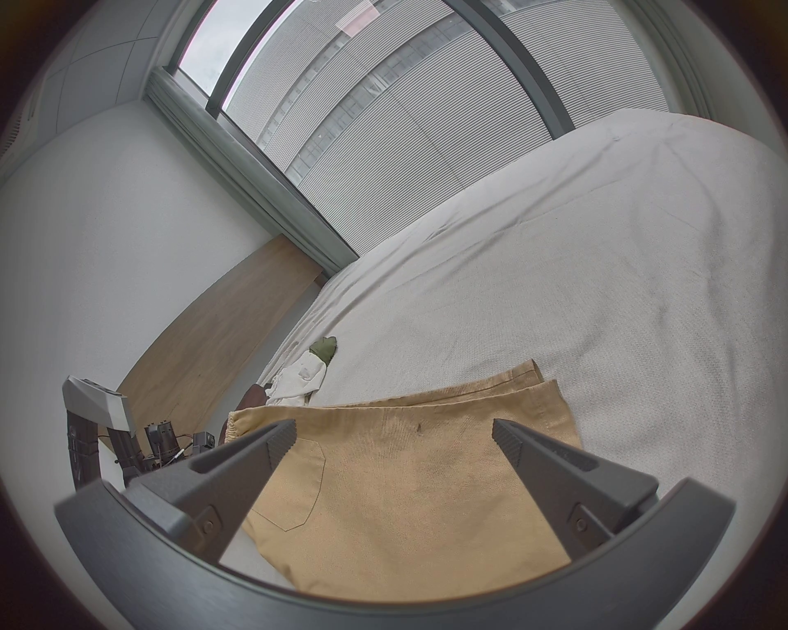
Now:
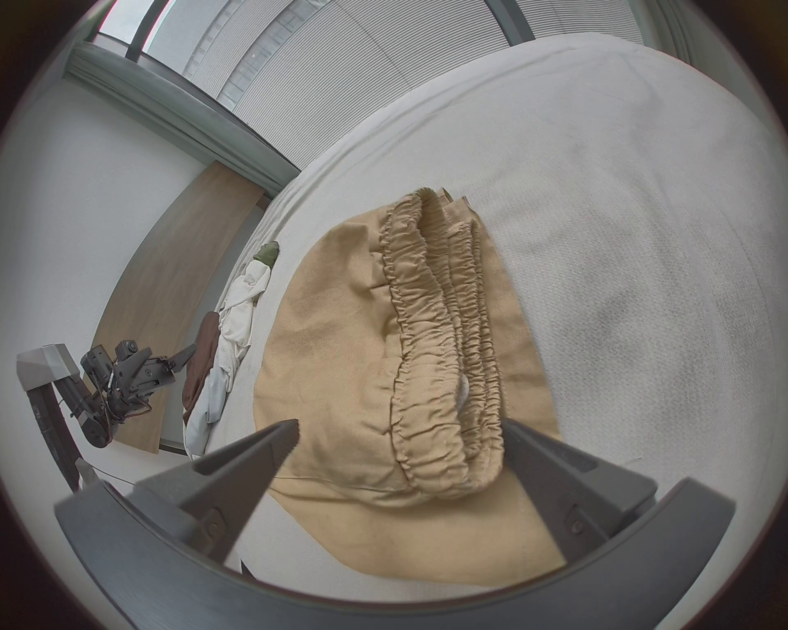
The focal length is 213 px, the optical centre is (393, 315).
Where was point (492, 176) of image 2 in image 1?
[579, 345]
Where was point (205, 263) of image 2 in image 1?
[257, 329]
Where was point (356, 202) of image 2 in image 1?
[426, 328]
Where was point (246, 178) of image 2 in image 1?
[308, 255]
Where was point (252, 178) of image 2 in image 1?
[313, 255]
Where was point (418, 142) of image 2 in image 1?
[490, 269]
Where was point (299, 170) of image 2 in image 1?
[358, 256]
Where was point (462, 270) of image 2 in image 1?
hidden
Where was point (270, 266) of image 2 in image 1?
[326, 363]
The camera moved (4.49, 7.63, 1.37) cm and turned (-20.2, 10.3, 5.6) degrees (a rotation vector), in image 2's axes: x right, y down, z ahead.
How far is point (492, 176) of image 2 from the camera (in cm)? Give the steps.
Match in image 1: (579, 345)
Lens distortion: too large to triangulate
Depth by eye ≈ 15.6 cm
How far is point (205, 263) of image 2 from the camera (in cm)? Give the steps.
Match in image 1: (257, 329)
Lens distortion: too large to triangulate
Depth by eye ≈ 79.9 cm
